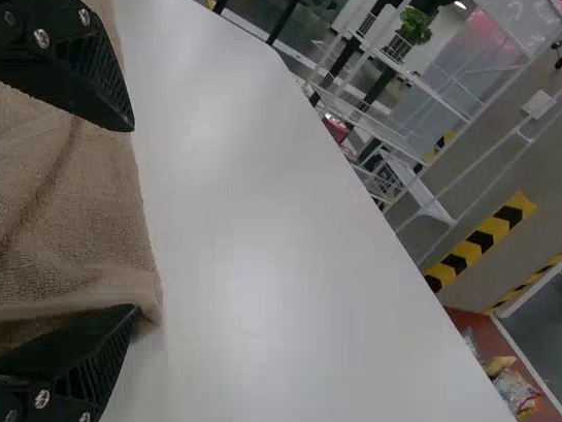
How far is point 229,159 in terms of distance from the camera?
0.464 metres

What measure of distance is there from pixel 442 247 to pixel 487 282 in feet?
1.357

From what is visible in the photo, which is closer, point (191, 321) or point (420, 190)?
point (191, 321)

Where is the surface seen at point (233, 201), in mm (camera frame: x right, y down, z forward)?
(-46, -9, 401)

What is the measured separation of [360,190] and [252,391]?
0.429m

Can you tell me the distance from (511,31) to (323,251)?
164.4 cm

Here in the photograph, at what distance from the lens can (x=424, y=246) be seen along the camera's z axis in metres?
2.378

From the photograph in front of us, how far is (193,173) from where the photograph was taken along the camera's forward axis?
1.307 feet

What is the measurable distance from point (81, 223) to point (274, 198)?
23.1 centimetres

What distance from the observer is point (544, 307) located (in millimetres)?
3634

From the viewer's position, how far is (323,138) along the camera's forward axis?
71.6 cm

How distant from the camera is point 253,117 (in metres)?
0.605

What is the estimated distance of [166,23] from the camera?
0.715m

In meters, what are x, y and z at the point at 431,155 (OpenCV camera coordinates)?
(0.936, -0.347, 2.510)

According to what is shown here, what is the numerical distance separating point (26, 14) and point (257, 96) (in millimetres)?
595

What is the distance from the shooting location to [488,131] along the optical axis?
7.353ft

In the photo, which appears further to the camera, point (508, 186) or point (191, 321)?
point (508, 186)

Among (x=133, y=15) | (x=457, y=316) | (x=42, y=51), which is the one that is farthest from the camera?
(x=457, y=316)

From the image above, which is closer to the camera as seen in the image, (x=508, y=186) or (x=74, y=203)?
(x=74, y=203)

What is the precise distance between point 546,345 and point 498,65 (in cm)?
212.9

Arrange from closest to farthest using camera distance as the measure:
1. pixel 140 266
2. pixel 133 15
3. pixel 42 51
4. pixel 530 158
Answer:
pixel 42 51 < pixel 140 266 < pixel 133 15 < pixel 530 158

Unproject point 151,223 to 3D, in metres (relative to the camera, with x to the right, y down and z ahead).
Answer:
(-0.098, 0.010, 0.310)

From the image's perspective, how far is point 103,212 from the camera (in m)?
0.269
